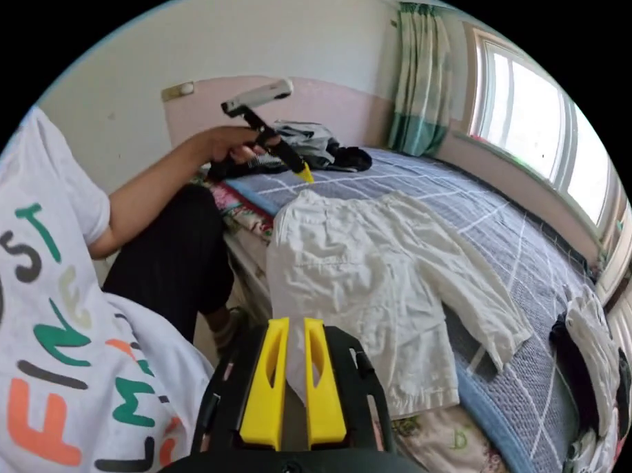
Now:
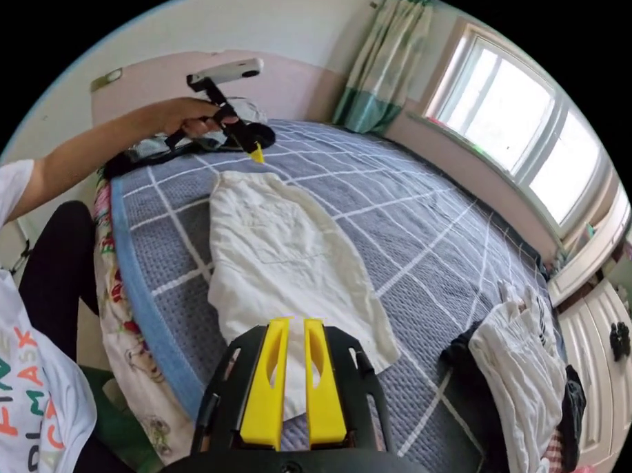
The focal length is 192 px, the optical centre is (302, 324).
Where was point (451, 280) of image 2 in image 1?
[538, 284]
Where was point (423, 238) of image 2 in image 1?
[510, 250]
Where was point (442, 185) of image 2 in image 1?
[498, 201]
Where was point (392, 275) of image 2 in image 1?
[509, 278]
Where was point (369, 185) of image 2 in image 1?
[459, 206]
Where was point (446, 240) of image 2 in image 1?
[524, 252]
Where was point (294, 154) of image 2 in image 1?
[393, 176]
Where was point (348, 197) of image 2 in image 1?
[455, 216]
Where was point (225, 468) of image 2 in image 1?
on the gripper
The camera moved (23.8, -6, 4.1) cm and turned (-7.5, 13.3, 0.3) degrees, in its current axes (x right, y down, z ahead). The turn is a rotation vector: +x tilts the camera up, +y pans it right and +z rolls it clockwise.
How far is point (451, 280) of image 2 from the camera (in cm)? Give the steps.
Same point in image 1: (538, 284)
Lens distortion: too large to triangulate
Depth by eye ≈ 36.5 cm
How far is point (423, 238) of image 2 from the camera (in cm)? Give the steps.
Same point in image 1: (510, 250)
Lens distortion: too large to triangulate
Depth by eye ≈ 42.3 cm
